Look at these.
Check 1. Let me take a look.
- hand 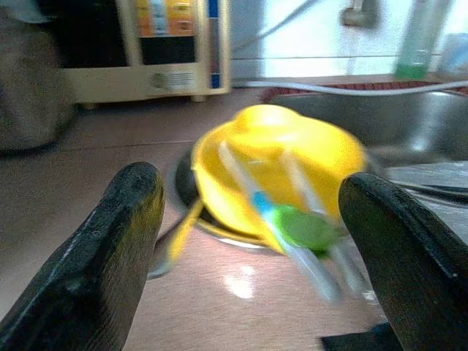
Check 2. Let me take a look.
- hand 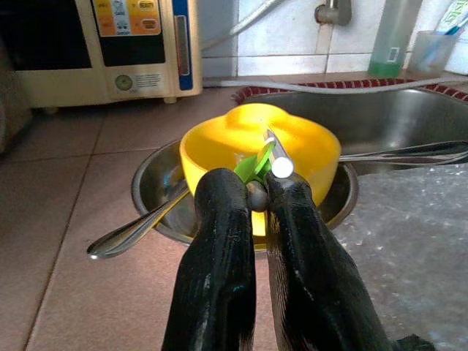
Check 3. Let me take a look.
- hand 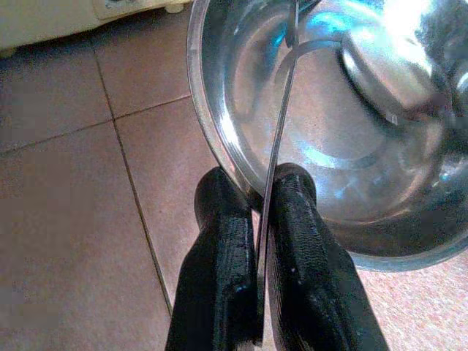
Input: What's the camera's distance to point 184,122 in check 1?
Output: about 39.0 centimeters
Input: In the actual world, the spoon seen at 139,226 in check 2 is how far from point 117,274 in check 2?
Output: about 4.7 centimeters
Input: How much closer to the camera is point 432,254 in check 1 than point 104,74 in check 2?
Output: 29.4 centimeters
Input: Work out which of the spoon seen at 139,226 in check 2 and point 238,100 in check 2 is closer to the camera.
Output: the spoon seen at 139,226 in check 2
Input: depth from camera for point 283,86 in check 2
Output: about 52.2 centimeters
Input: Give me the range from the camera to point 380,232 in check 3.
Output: about 11.9 centimeters
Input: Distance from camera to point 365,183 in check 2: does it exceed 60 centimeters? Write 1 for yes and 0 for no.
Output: 0
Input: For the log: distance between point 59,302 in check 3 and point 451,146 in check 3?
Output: about 19.2 centimeters
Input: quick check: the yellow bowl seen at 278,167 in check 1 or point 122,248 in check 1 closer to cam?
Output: point 122,248 in check 1
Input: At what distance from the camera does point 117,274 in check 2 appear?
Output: about 18.4 centimeters
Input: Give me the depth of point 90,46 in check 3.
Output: about 23.4 centimeters
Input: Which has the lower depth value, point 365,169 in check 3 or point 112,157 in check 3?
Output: point 365,169 in check 3
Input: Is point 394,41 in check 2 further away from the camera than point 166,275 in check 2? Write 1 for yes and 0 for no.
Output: 1
